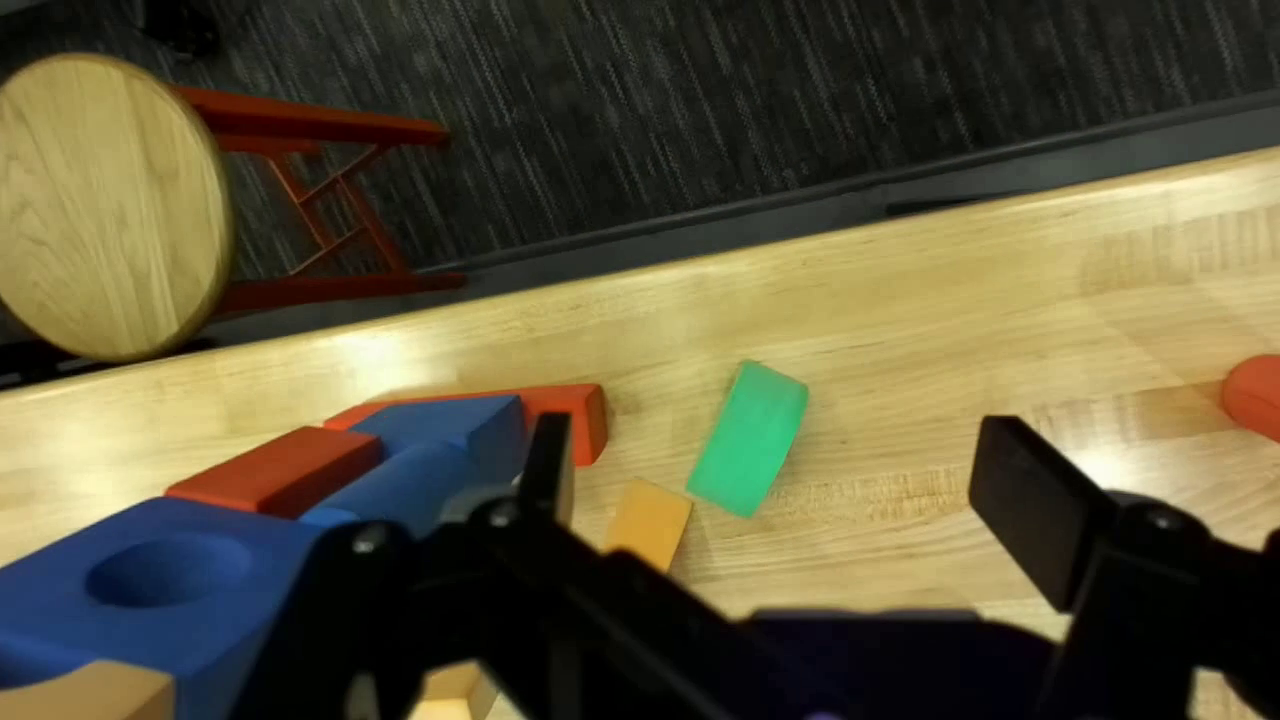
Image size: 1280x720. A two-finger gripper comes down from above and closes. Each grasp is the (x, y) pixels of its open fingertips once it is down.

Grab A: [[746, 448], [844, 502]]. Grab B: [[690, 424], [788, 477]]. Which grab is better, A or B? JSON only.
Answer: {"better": "B", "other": "finger_hits_object"}

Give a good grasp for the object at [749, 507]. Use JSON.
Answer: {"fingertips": [[693, 415], [795, 460]]}

